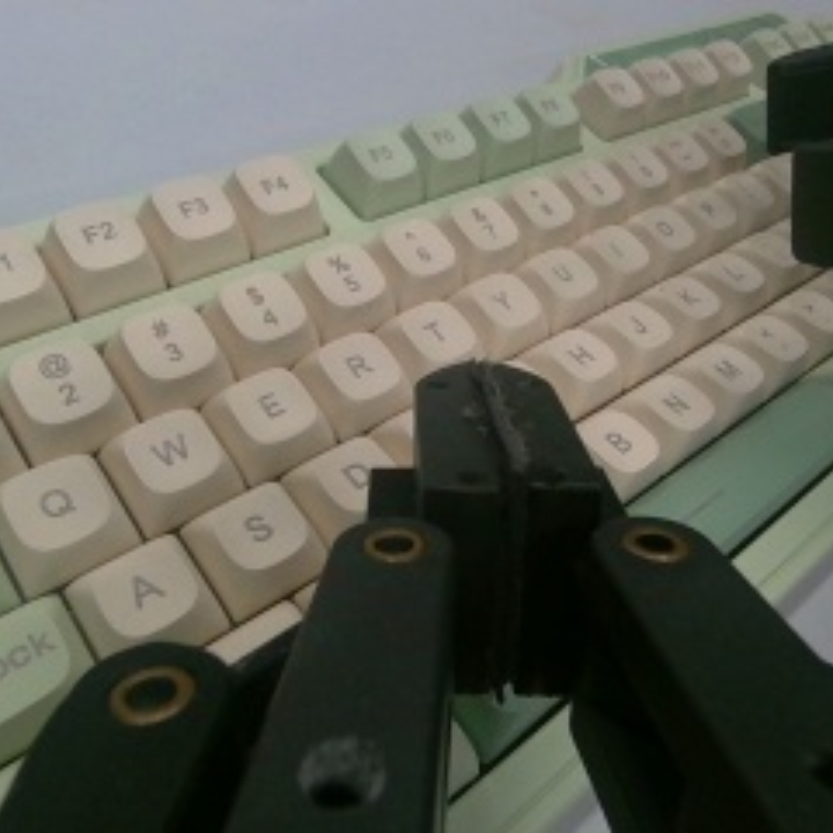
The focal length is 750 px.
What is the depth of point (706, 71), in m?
0.229
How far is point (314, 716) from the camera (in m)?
0.053
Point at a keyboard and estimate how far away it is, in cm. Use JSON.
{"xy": [19, 477], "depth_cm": 11.0}
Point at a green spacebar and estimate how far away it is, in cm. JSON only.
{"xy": [744, 477], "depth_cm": 14.3}
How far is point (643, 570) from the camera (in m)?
0.069
